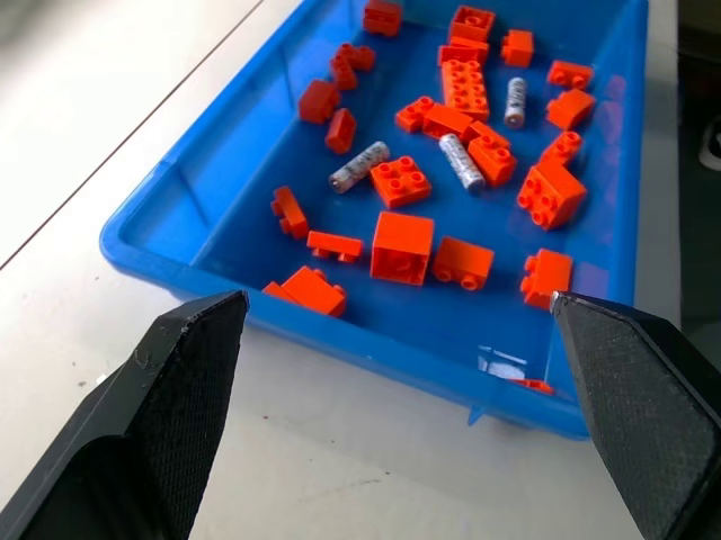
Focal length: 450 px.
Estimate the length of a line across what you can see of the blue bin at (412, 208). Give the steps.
True size ≈ 23.3 cm
Opposite edges: (132, 193), (635, 220)
Size in the image = √((635 - 132)² + (220 - 193)²) = 504 px
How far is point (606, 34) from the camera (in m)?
0.344
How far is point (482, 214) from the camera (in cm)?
27.3
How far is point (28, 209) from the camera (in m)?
0.258
